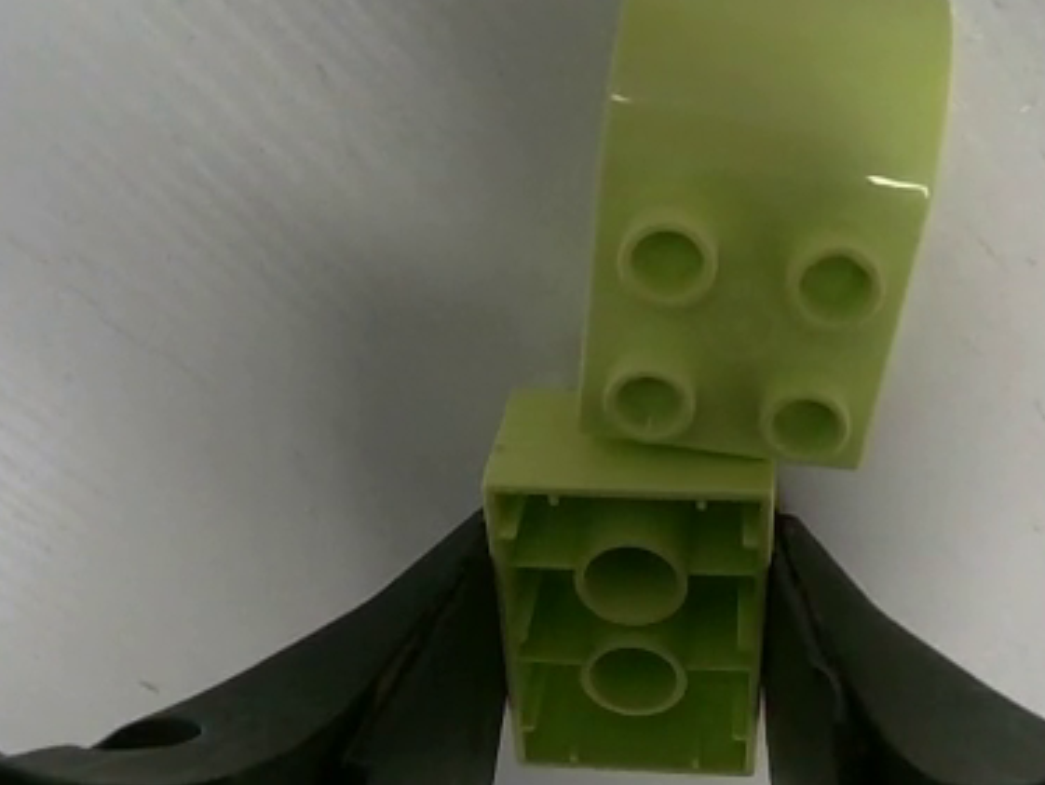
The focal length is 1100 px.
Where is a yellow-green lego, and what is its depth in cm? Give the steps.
Pixel: (775, 113)
Endpoints: (598, 186), (922, 231)
Apparent size = √((922 - 598)² + (231 - 186)²) = 327 px
Physical size ≈ 3.1 cm
Distance = focal length · physical size / apparent size = 1100 · 3.1 / 327 = 10.4 cm
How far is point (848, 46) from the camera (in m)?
0.103
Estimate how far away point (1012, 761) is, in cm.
7.1
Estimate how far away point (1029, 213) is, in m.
0.123
